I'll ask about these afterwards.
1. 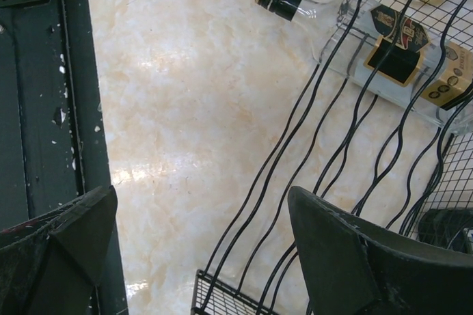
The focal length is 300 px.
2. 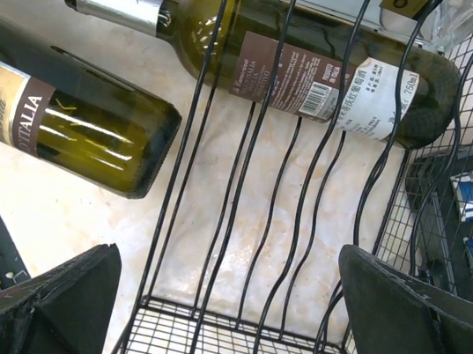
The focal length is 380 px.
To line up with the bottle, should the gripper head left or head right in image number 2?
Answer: left
